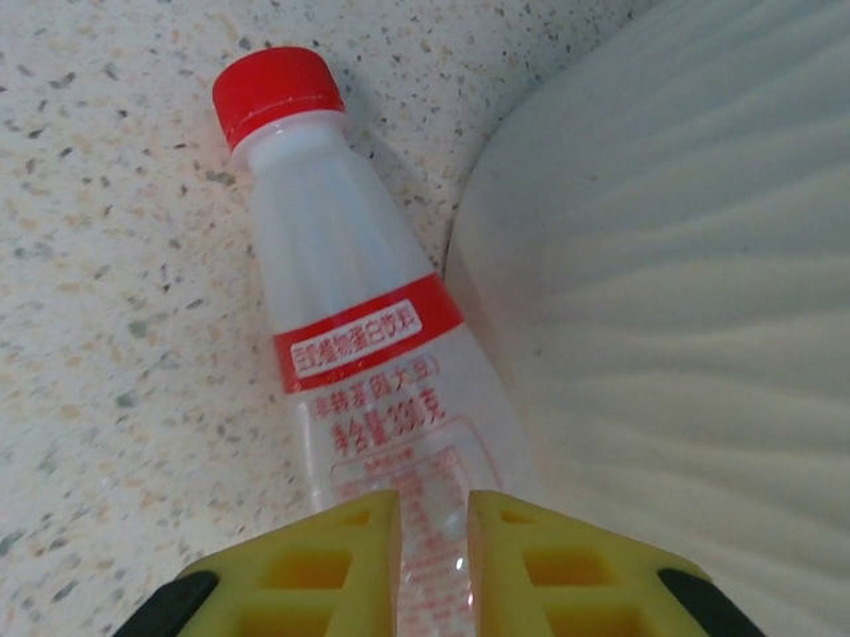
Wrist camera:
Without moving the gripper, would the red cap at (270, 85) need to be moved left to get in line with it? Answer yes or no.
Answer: No.
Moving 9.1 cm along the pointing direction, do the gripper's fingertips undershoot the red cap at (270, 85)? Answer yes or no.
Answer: No.
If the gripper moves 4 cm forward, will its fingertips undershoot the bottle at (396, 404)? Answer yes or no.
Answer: No.
